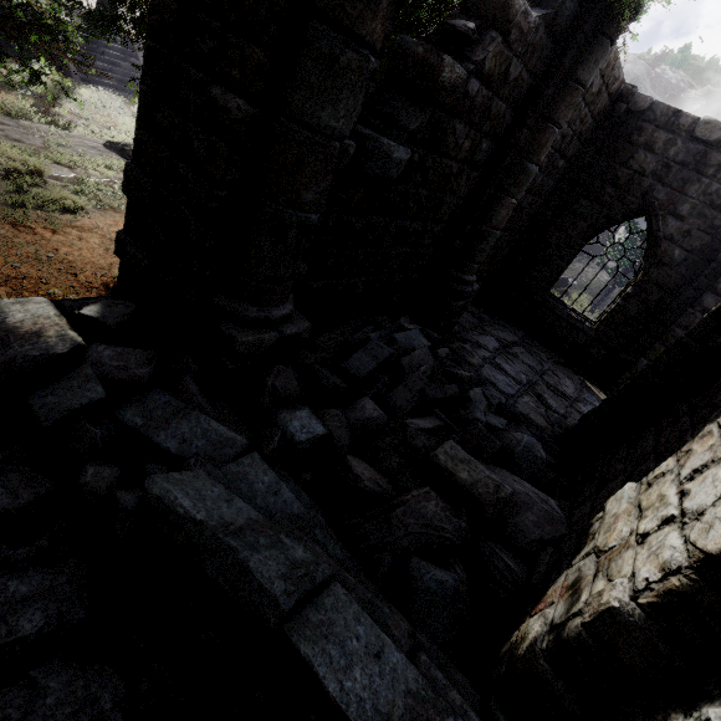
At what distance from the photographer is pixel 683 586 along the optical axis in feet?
5.84

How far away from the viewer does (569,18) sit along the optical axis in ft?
18.5

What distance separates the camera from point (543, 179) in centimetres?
938

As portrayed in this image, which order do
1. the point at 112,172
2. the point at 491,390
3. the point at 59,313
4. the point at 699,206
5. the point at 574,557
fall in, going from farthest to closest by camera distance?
the point at 112,172, the point at 699,206, the point at 491,390, the point at 59,313, the point at 574,557

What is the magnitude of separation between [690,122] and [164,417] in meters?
12.1

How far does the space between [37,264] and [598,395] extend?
39.2ft

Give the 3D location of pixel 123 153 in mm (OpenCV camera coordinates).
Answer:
(-6827, -5943, 11636)

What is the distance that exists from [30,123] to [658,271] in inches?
649

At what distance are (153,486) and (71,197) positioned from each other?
884 cm

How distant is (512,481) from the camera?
4319mm

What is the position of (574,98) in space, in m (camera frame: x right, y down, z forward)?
(3.48, -4.23, 6.46)

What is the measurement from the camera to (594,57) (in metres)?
6.15

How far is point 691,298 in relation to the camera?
9254 mm

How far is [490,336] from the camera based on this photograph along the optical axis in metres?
10.1

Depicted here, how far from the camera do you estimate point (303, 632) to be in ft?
6.00

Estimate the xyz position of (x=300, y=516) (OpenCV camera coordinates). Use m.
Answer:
(-0.42, 1.11, 2.80)

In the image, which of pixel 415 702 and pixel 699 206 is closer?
pixel 415 702

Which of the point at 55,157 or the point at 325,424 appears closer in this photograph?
the point at 325,424

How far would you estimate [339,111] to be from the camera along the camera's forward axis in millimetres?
3058

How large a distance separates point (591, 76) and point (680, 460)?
6.55 m

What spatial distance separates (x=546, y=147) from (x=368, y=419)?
587 cm

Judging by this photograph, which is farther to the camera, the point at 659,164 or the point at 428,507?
the point at 659,164

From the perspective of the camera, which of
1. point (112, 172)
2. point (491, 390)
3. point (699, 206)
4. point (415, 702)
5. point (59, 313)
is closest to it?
point (415, 702)
